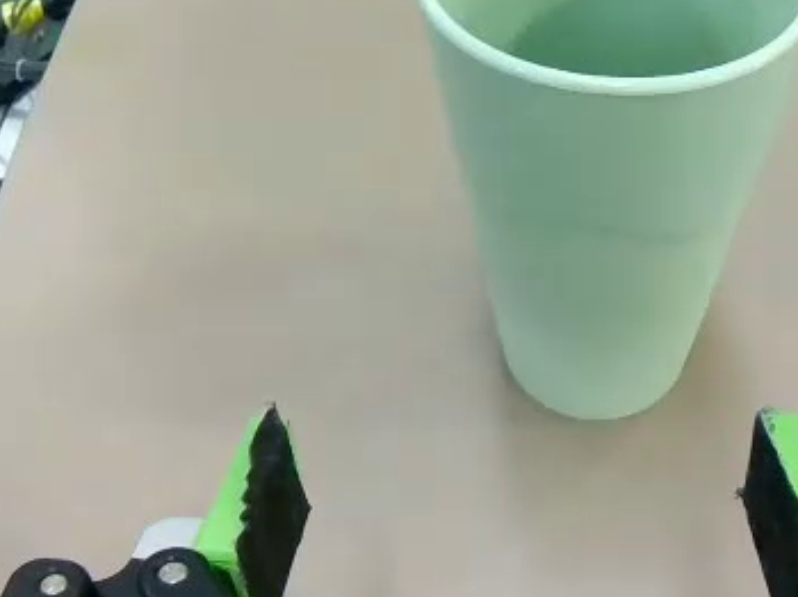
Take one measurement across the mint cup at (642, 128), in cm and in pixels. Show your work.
Real size ≈ 7.4 cm
Endpoints: (464, 171), (788, 94)
Size in pixels = √((788 - 464)² + (171 - 94)²) = 333 px
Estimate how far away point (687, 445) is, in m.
0.26
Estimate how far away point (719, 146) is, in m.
0.16
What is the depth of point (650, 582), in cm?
23.0
